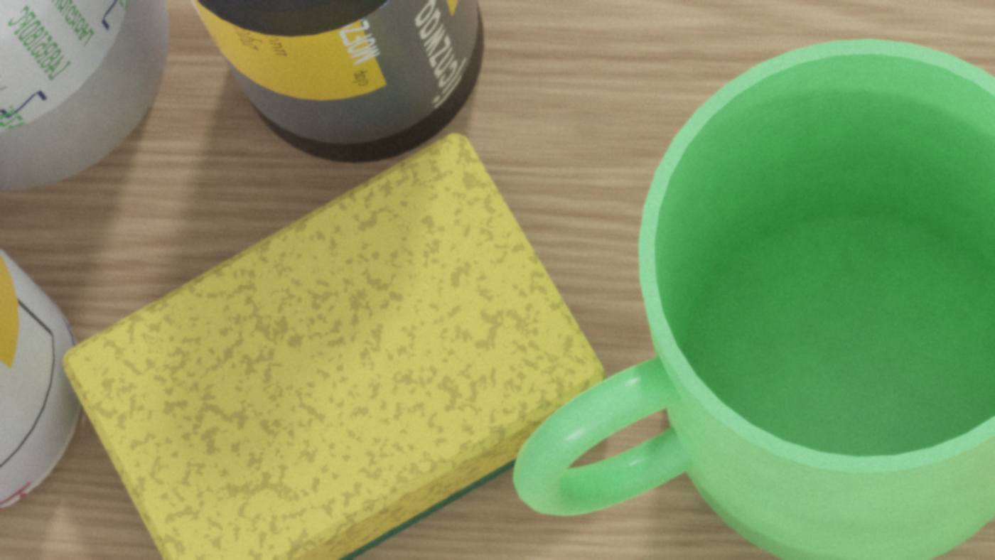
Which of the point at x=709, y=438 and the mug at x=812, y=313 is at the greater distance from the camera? The mug at x=812, y=313 is further.
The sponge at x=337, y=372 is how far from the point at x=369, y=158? Best guess: 0.066 m.
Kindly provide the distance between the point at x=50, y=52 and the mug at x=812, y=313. I'd say 0.183 m.
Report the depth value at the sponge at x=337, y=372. Estimated at 0.608 m.
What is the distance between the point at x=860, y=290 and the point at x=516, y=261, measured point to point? About 0.082 m.
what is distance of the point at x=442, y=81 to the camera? Maybe 0.631 m.
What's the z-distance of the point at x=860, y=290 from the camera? I'd say 0.628 m.
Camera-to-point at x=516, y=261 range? It's roughly 0.611 m from the lens.
